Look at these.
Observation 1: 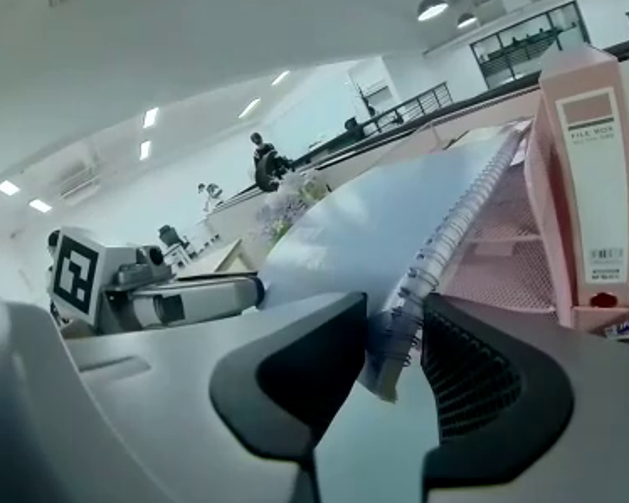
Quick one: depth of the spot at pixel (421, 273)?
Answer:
106 mm.
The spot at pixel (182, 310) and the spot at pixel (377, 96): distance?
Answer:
5547 mm.
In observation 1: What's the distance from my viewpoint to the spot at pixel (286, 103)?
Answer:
5390 mm.
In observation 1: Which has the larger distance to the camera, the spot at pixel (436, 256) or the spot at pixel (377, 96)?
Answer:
The spot at pixel (377, 96).
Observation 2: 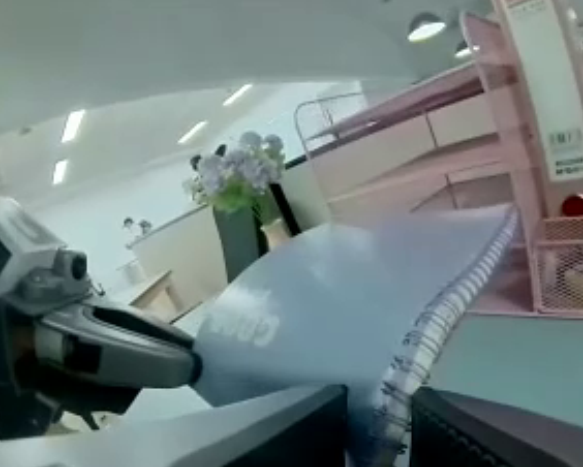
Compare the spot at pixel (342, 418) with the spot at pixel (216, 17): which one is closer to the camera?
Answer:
The spot at pixel (342, 418).
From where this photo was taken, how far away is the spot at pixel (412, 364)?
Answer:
97 mm.
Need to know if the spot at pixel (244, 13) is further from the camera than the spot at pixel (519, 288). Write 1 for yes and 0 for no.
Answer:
1
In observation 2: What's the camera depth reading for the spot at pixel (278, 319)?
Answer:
148 mm.
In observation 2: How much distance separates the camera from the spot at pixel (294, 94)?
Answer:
5508 mm.
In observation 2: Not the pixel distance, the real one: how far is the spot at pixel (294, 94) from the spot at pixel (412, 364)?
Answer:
5999 mm.
